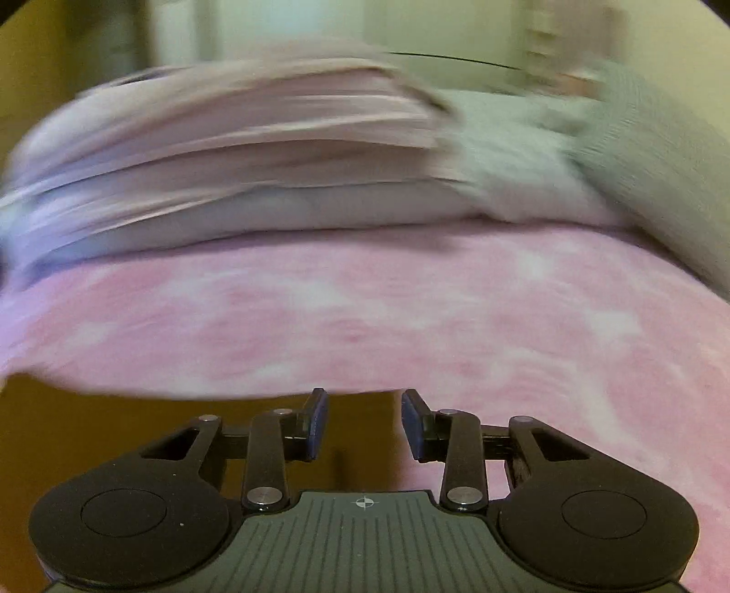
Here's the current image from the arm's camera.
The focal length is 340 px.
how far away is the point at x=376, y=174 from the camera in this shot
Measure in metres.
0.359 metres.

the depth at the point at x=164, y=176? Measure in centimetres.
Maybe 36.1 centimetres.

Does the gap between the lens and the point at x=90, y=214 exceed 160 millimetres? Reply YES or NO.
YES

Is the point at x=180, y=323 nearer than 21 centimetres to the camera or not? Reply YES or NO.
NO

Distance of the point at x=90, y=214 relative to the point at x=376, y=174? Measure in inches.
It's about 16.6 inches.

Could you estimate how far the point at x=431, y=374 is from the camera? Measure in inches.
The camera is 10.1 inches from the point at x=431, y=374.

